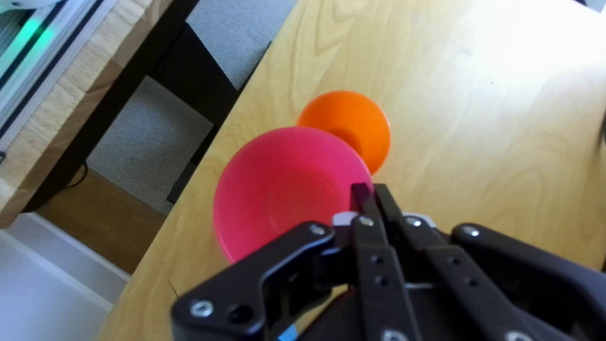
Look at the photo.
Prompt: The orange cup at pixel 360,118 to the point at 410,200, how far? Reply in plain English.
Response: They're about 102 mm apart.

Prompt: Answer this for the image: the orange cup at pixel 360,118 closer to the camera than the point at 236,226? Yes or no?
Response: no

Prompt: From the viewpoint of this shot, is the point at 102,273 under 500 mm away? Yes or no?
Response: no

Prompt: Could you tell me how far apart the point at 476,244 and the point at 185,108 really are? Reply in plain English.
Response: The distance is about 1180 mm.

